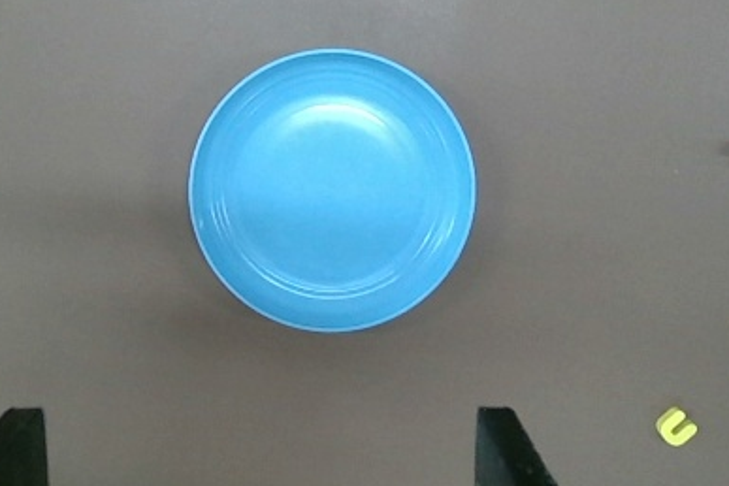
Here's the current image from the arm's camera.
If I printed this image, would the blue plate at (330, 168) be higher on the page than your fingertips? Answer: Yes.
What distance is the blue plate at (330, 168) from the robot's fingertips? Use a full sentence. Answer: The gap from the gripper tips to the blue plate is around 35.8cm.
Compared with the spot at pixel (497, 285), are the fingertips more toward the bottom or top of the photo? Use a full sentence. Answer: The fingertips are closer to the bottom edge than the spot at pixel (497, 285).
